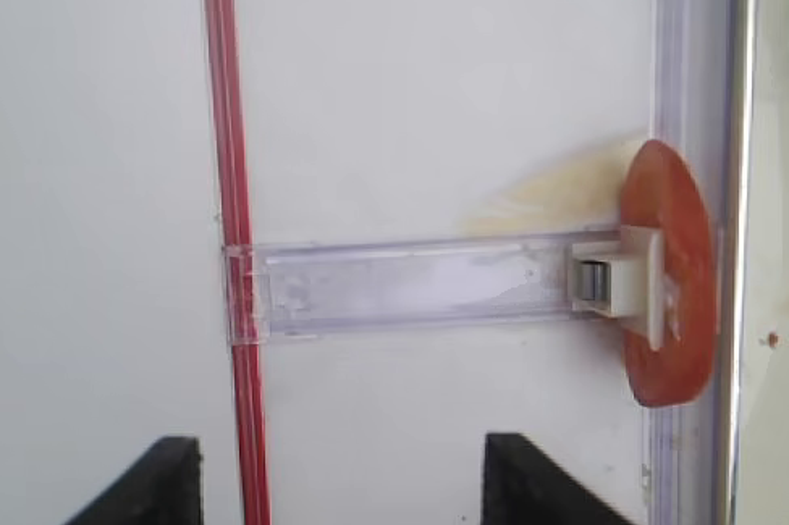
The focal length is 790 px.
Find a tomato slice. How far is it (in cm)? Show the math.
Location: (662, 197)
Endpoints: (665, 144), (673, 402)
Apparent size = √((673 − 665)² + (402 − 144)²) = 258 px
Actual size ≈ 8.7 cm
Depth = focal length × actual size / apparent size = 790 × 8.7 / 258 = 26.6 cm
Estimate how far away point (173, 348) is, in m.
0.314
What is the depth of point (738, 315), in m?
0.312
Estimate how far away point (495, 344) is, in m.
0.317
